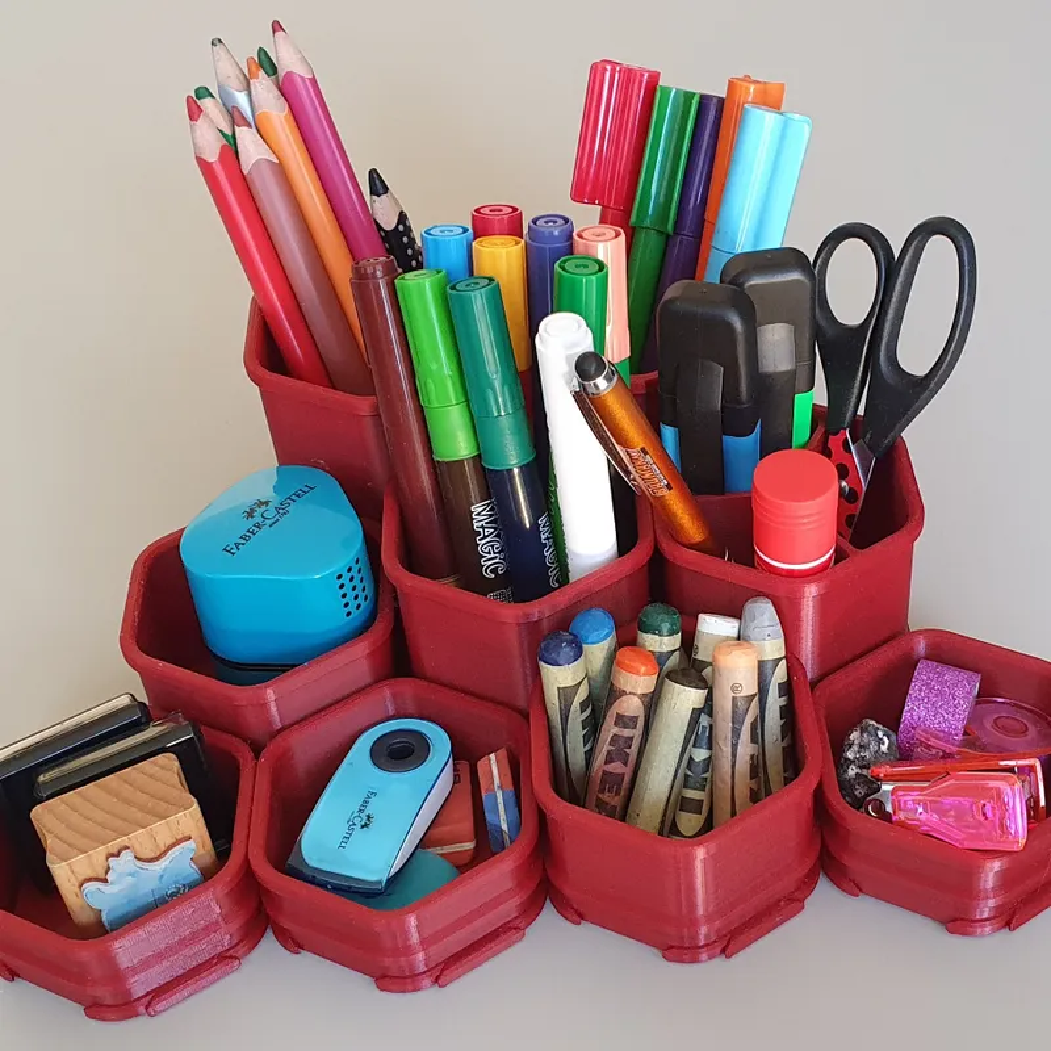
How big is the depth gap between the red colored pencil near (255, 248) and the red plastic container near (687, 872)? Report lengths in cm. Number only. 9.0
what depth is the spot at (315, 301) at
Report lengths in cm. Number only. 67.2
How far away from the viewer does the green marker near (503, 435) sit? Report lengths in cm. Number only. 61.6
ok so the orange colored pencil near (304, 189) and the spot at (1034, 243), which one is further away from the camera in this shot spot at (1034, 243)
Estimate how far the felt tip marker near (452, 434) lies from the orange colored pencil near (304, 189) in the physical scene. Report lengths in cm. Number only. 9.7
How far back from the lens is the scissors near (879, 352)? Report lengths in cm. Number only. 62.6
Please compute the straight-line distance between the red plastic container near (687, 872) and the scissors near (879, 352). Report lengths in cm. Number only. 15.9
